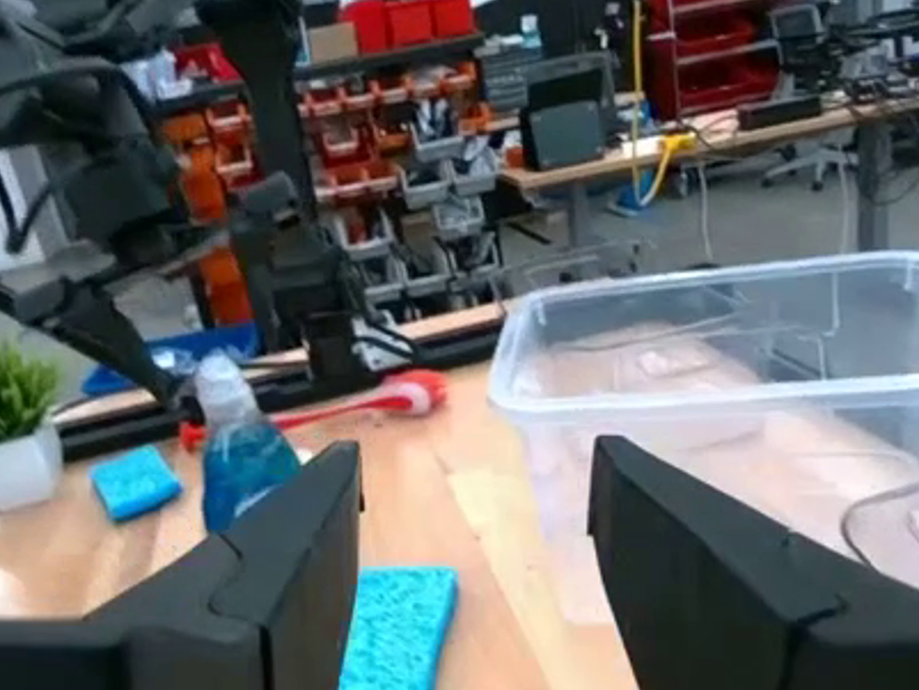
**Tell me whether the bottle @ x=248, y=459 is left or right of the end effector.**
Left

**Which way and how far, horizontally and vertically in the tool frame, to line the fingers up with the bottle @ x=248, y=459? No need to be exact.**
Left 0.10 metres, down 0.17 metres

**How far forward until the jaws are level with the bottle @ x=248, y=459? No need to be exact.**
0.29 metres

